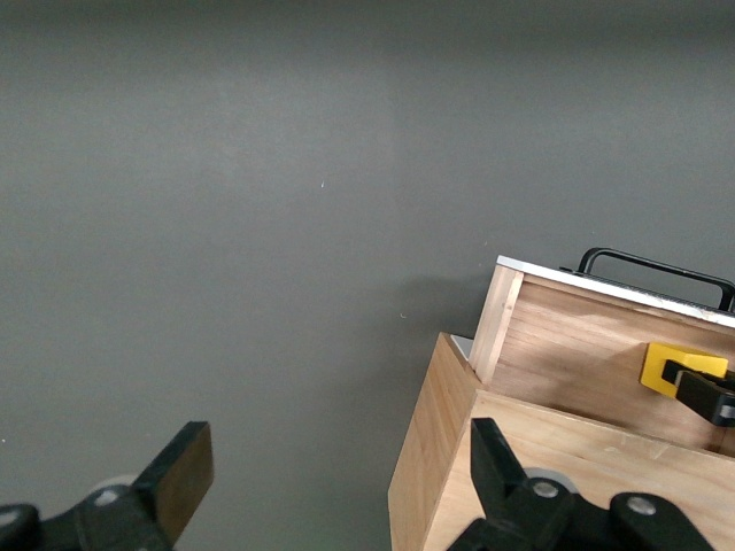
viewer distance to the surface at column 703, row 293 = 61.2 cm
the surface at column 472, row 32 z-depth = 55.6 cm
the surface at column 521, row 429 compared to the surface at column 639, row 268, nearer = The surface at column 521, row 429
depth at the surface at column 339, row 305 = 60.8 cm
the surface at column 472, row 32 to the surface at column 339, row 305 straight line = 39.0 cm
